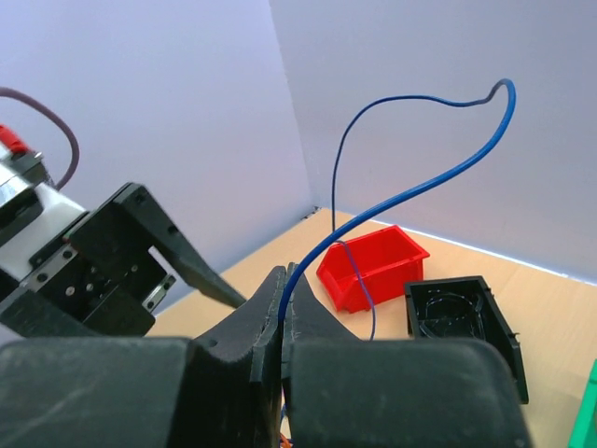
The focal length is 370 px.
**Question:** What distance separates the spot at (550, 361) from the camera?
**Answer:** 49.4 cm

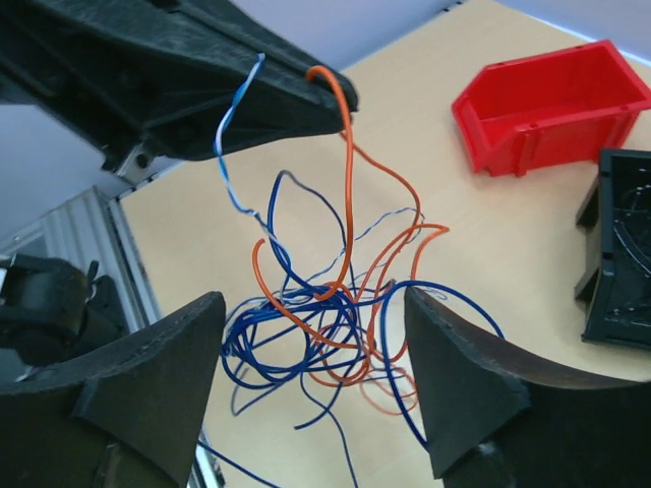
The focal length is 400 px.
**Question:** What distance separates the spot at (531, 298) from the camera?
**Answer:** 39.6 cm

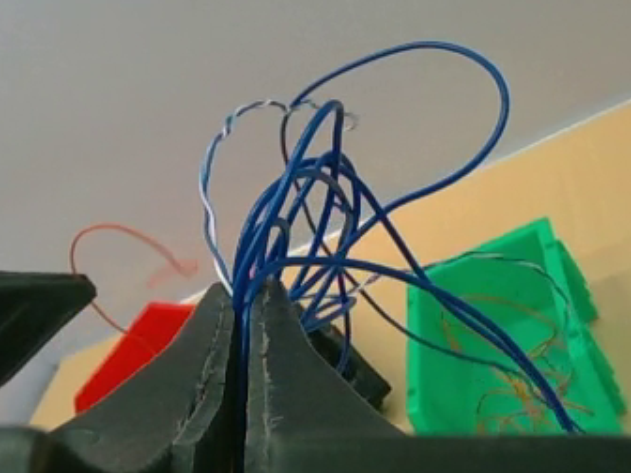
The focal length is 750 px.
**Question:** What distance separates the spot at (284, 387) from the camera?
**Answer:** 9.1 cm

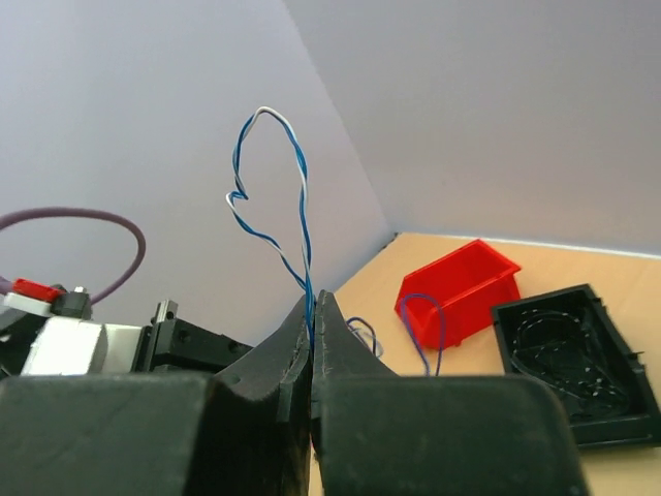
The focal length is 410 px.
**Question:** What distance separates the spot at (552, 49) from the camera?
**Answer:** 51.7 cm

